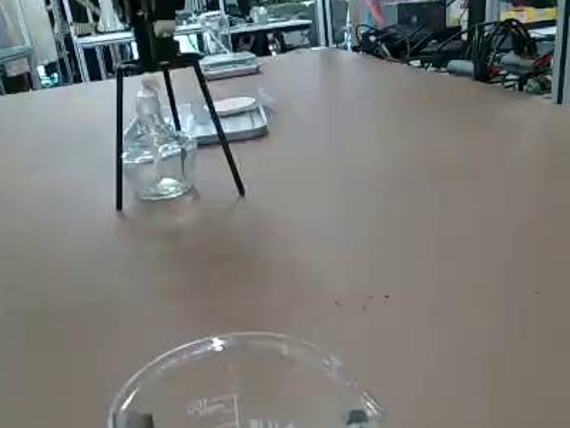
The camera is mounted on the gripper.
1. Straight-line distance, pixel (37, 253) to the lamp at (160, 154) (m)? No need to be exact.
The distance is about 0.14 meters.
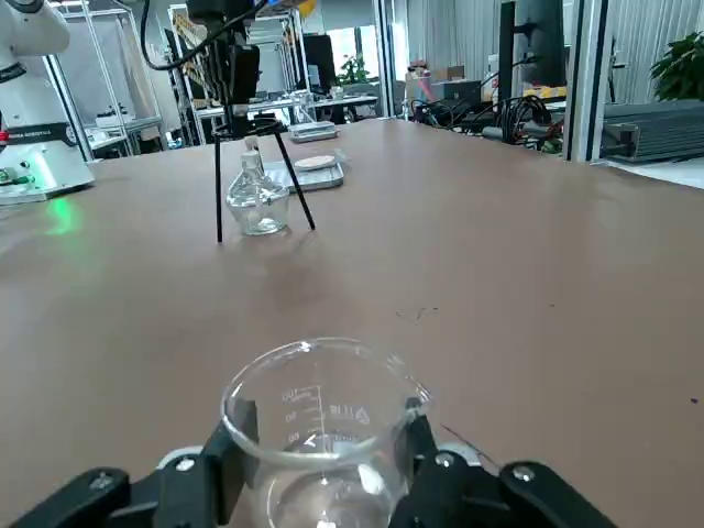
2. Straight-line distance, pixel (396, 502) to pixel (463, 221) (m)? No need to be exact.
The distance is about 0.37 meters.
